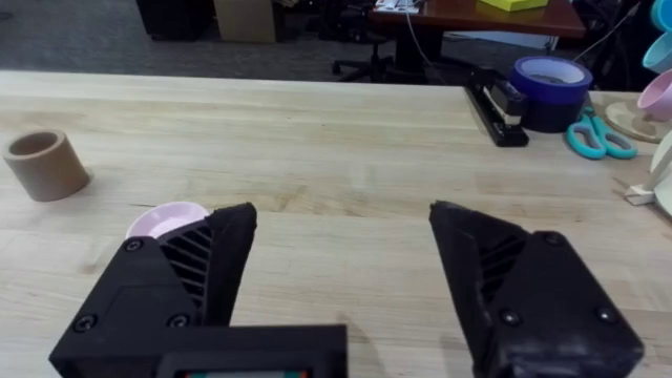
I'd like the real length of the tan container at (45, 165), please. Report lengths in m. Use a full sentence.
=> The object referred to as the tan container at (45, 165) is roughly 0.080 m long.
